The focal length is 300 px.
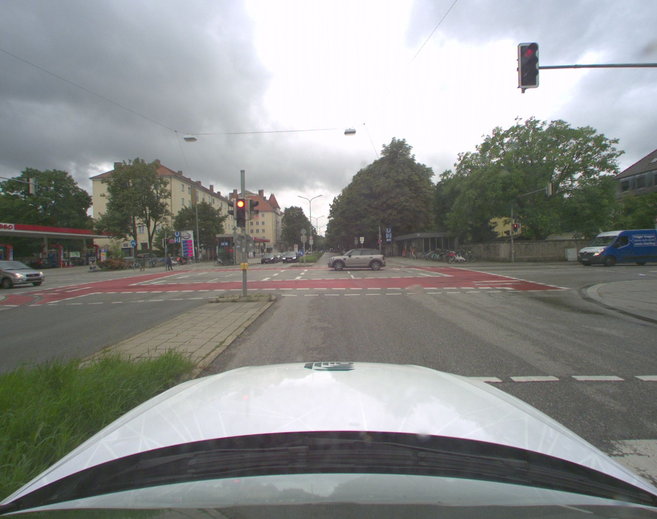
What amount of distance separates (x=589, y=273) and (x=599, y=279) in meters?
3.03

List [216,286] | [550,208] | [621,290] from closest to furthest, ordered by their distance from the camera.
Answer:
[621,290]
[216,286]
[550,208]

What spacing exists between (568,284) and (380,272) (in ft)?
32.8

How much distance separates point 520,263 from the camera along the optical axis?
25335 millimetres

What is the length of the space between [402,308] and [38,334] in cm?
808

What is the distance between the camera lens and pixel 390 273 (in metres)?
18.4

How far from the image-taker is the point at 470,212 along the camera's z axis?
28049 mm

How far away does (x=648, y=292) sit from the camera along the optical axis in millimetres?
9172

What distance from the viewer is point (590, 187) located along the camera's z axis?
82.7 ft

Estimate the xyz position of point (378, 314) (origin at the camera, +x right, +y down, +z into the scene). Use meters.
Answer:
(1.16, 1.25, 7.01)

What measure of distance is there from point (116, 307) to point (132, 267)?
26147 mm

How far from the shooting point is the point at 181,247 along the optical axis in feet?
149

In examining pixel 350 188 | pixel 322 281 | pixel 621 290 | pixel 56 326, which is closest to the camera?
pixel 56 326

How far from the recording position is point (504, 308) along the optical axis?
7.60 meters

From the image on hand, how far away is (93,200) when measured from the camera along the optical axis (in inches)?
2243

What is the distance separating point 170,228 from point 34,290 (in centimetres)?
4080

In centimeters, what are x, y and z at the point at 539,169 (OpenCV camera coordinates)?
(1679, -709, 2389)

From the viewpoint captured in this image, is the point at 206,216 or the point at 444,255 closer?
the point at 444,255

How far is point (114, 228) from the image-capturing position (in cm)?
3462

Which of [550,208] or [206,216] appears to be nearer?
[550,208]

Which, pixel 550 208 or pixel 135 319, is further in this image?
pixel 550 208

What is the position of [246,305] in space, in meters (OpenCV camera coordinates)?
(-2.25, 1.24, 8.27)

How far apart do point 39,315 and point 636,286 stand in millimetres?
18617
